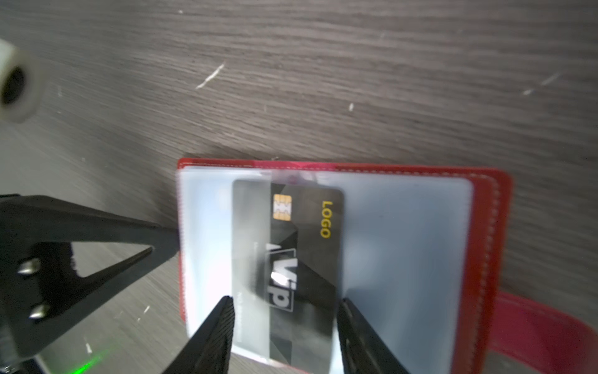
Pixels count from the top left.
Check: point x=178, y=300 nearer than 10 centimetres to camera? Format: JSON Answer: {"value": false}
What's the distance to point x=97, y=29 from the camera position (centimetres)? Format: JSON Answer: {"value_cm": 16.0}
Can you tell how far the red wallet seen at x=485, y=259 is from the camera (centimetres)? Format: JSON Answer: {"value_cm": 7.3}
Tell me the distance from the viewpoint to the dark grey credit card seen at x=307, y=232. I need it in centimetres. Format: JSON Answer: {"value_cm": 9.2}
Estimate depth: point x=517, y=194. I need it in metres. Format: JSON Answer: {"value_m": 0.071}
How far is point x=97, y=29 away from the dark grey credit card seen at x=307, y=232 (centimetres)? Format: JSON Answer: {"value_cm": 21.5}
